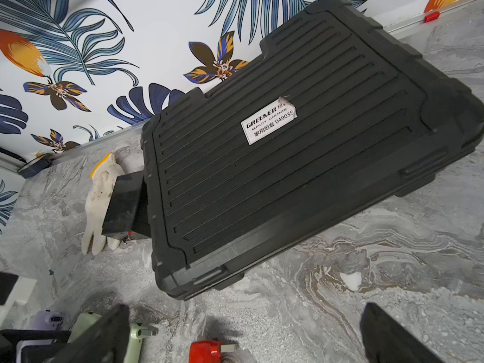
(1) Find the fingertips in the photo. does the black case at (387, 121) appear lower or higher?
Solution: Higher
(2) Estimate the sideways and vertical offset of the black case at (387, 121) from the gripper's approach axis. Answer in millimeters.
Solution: Right 134 mm / up 36 mm
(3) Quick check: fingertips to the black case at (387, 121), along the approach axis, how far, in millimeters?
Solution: Around 168 mm
